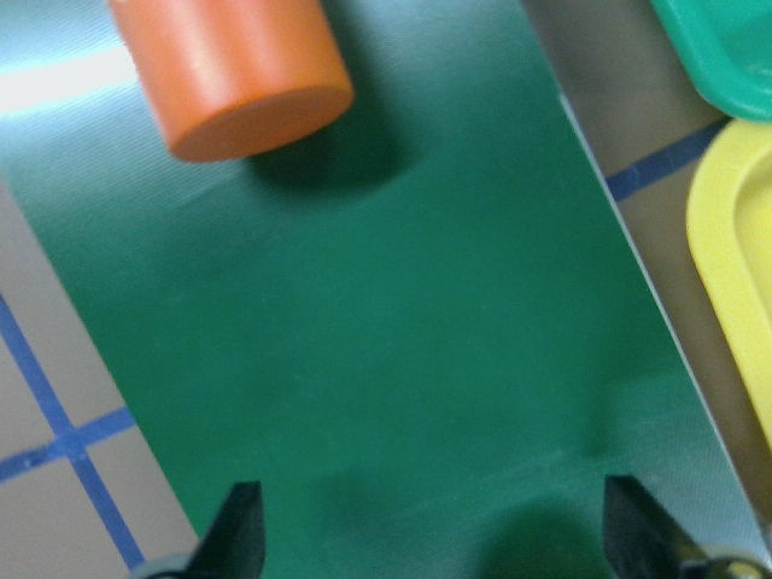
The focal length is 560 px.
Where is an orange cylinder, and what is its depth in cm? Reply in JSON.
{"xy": [228, 71], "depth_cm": 11.0}
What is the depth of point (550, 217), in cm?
14.5
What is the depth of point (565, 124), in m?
0.141
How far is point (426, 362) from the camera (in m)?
0.155
